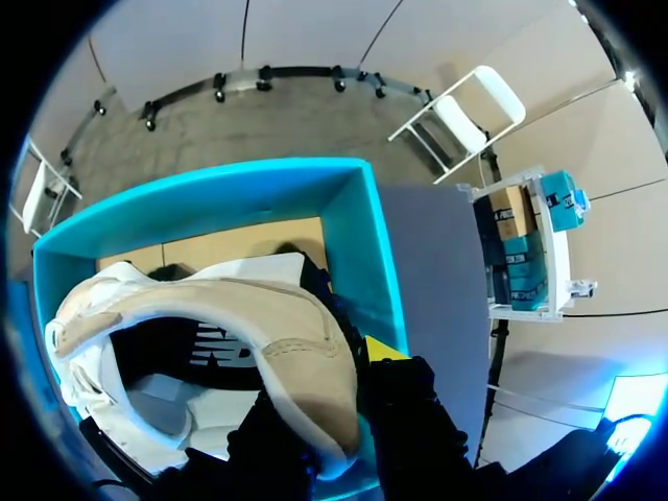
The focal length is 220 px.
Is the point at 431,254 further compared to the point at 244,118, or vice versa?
the point at 244,118

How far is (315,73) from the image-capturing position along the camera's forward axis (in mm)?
1193

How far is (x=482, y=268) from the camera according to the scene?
0.392 metres

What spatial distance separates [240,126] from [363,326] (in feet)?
4.229

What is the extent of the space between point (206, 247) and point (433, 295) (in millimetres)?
338

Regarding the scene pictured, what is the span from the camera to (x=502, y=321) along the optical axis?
1451mm

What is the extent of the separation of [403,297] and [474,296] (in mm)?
174

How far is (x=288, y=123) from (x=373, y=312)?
1285 mm

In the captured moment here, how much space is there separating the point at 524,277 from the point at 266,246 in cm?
128.5

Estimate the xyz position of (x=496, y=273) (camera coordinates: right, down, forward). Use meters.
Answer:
(0.904, 0.106, 1.132)

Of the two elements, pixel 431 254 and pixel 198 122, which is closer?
pixel 431 254

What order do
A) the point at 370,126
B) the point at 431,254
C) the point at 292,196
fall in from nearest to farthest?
the point at 292,196 < the point at 431,254 < the point at 370,126

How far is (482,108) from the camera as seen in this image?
1.319 m

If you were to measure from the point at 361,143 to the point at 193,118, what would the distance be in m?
1.083

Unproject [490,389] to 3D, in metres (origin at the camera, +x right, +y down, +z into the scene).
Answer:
(1.148, 1.084, 1.273)

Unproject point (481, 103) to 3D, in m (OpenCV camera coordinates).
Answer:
(1.126, -1.299, 1.273)

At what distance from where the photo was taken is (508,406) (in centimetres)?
109.0

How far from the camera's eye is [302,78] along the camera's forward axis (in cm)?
115.1

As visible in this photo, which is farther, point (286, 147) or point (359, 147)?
point (359, 147)

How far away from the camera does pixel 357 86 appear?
1300 mm

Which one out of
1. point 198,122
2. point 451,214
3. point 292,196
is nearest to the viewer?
point 292,196

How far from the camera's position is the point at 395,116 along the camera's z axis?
1.373 meters

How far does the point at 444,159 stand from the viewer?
148.6 centimetres
